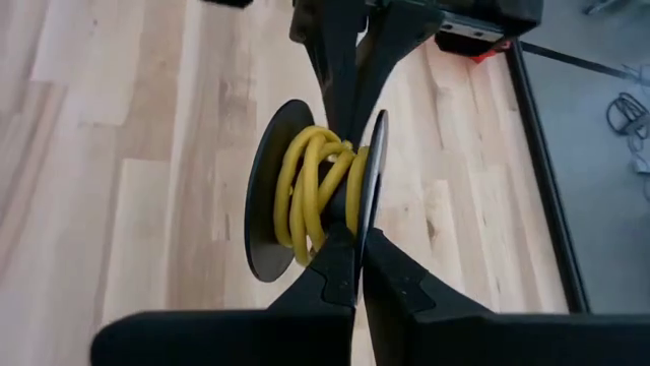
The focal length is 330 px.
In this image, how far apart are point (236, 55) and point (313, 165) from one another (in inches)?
13.58

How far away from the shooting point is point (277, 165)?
12.2 centimetres

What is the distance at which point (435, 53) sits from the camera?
53.5 centimetres

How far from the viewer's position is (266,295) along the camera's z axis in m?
0.337

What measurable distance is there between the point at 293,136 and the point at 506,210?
0.458m

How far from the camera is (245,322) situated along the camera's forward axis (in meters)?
0.035

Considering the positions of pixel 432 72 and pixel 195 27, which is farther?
pixel 432 72

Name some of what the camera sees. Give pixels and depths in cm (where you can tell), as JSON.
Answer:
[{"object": "small dark spool", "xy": [266, 193], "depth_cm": 11.9}, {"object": "yellow cord", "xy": [304, 188]}]

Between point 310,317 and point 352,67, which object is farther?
point 352,67

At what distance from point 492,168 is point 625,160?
217.7 centimetres

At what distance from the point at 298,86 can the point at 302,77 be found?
1.6cm

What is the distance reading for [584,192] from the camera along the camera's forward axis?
178.7 centimetres

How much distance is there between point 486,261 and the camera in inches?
17.62

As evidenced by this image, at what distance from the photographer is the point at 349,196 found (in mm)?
110

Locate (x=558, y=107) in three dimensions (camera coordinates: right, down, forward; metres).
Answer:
(1.365, -0.456, 1.923)

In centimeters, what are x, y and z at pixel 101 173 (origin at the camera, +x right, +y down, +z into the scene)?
(-21.8, -1.1, 31.7)

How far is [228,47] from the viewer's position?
0.405m

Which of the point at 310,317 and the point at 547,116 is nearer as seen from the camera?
the point at 310,317
